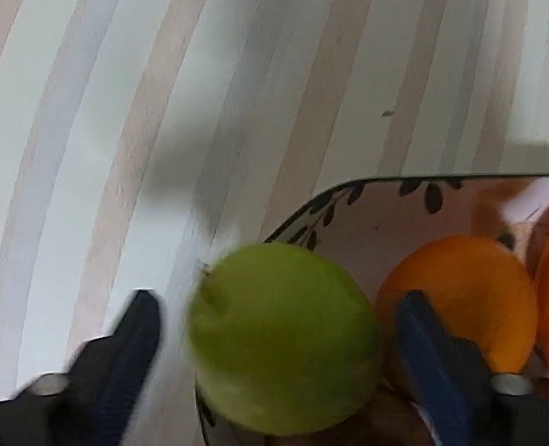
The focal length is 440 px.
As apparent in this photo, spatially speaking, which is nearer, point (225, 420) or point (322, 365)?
point (322, 365)

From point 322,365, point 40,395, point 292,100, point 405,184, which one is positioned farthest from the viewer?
point 292,100

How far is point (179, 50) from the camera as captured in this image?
0.530 feet

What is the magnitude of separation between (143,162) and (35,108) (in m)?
0.052

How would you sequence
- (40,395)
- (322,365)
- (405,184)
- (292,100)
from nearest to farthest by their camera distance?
(40,395), (322,365), (405,184), (292,100)

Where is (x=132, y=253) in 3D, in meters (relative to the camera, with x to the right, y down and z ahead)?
(-0.056, 0.013, 0.168)

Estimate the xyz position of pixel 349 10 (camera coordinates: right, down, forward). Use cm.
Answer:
(3.1, -8.8, 16.8)

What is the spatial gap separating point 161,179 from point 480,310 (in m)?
0.123

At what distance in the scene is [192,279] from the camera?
0.173 metres

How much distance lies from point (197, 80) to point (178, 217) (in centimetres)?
5.4

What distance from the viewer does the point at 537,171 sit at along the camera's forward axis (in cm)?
18.7

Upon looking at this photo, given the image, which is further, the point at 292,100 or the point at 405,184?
the point at 292,100

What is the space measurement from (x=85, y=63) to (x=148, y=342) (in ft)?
0.392

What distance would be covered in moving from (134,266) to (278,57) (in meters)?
0.101

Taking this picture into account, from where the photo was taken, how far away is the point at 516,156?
0.605 ft

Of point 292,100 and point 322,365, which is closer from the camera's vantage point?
point 322,365

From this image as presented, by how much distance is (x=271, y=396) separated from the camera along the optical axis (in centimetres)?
10.6

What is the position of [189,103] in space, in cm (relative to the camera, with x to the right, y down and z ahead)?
(-3.3, -4.6, 16.5)

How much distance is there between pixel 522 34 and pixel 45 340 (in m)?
0.263

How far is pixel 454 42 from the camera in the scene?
17.5 cm

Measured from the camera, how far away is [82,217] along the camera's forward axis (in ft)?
0.539

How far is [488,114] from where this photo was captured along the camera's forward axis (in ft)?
0.592

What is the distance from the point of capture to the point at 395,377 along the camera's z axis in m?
0.137
